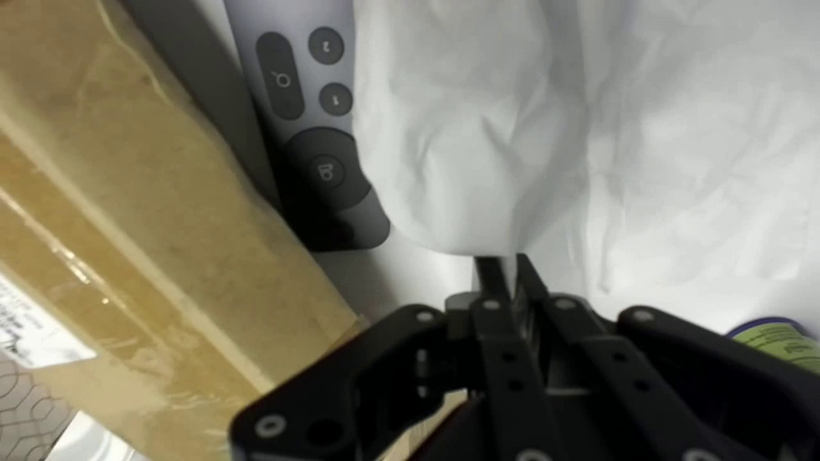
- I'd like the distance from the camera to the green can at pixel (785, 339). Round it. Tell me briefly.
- Roughly 0.24 meters from the viewpoint.
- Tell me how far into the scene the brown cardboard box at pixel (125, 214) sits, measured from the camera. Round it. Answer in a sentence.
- The camera is 0.13 meters from the brown cardboard box at pixel (125, 214).
